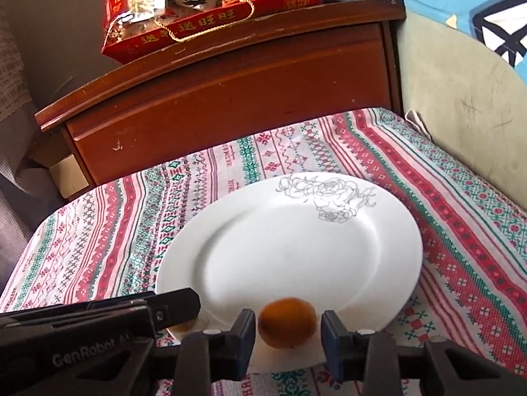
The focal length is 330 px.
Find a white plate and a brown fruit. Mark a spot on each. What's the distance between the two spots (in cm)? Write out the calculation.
White plate: at (332, 241), depth ≈ 25.6 cm
Brown fruit: at (288, 321), depth ≈ 14.1 cm
Offset in the image plane ≈ 5.0 cm
Depth offset = 25.6 − 14.1 = 11.5 cm
Straight-line distance = √(offset in the image plane² + depth offset²) = √(5.0² + 11.5²) = 12.5 cm
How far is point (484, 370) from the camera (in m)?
0.07
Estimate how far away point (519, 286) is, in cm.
17.8
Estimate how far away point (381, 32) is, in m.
0.35
